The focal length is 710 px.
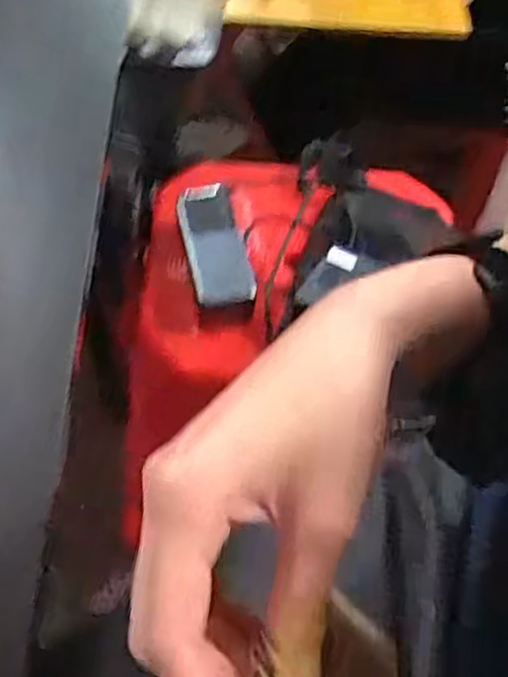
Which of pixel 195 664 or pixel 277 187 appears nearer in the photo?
pixel 195 664

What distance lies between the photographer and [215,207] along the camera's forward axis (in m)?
0.682

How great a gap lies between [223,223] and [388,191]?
191mm

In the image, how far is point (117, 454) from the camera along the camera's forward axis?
1202mm

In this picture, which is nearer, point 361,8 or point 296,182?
point 296,182

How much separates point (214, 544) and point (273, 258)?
0.507 m

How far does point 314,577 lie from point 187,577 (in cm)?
3.9

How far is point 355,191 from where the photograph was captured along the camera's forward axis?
0.732m

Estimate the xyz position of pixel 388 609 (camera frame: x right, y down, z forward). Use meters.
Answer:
(0.070, 0.140, 0.400)

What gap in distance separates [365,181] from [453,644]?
0.489 metres

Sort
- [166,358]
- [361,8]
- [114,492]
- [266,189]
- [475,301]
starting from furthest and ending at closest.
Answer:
[114,492] > [361,8] > [266,189] > [166,358] > [475,301]

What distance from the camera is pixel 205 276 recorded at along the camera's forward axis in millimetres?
631

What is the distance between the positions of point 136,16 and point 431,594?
57.3 cm

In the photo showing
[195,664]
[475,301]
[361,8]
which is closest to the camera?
[195,664]

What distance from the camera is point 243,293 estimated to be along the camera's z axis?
0.641 m

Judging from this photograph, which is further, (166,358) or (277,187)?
(277,187)

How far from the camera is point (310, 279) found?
65.6cm

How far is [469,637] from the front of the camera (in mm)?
357

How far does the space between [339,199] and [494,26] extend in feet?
2.377

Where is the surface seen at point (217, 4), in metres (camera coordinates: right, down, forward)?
(-0.044, -0.411, 0.833)

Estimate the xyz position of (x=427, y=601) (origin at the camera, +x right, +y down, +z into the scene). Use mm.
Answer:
(87, 131, 385)

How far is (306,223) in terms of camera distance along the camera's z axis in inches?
28.38

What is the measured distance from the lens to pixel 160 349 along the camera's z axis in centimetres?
66.4
